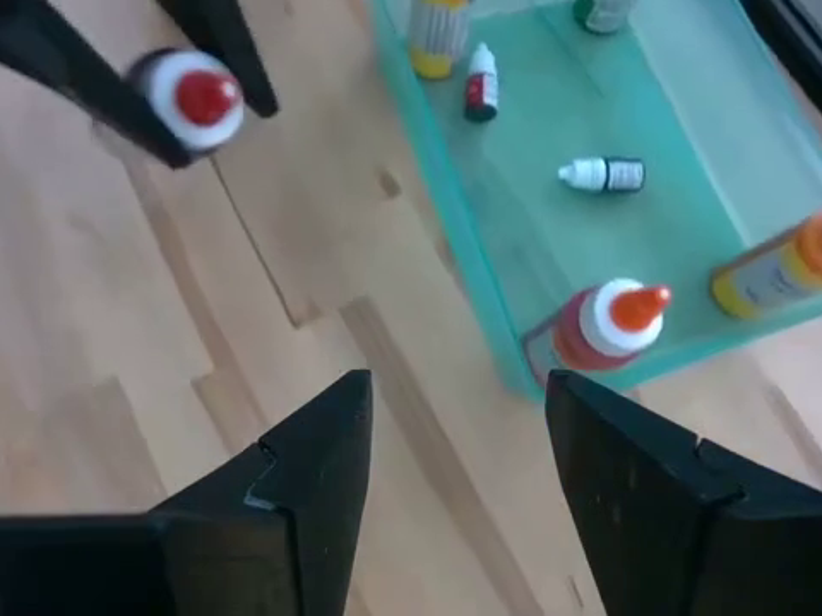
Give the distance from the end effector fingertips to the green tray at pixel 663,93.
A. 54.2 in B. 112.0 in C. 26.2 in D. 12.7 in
D.
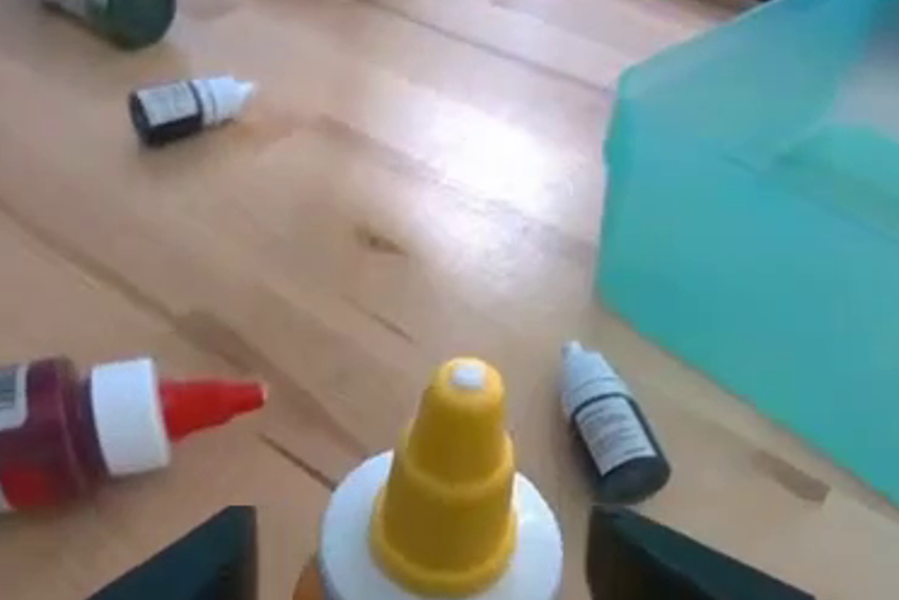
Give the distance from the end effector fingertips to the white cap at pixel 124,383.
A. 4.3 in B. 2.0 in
A.
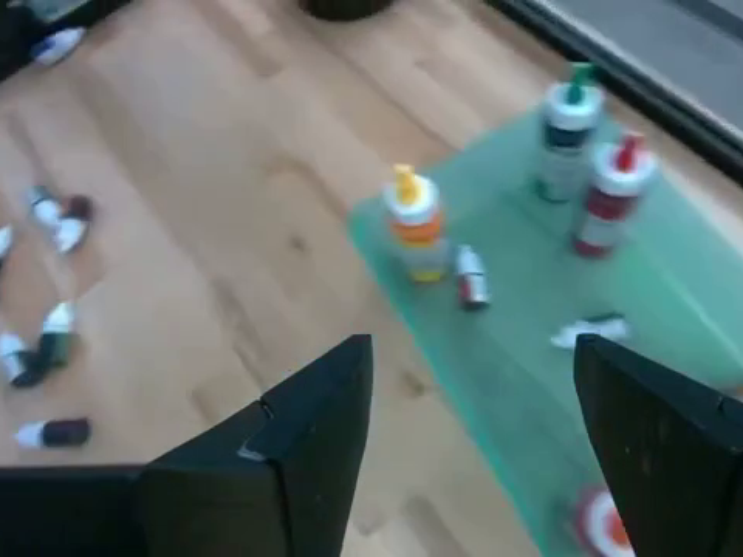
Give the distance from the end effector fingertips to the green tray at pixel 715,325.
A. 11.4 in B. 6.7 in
A.
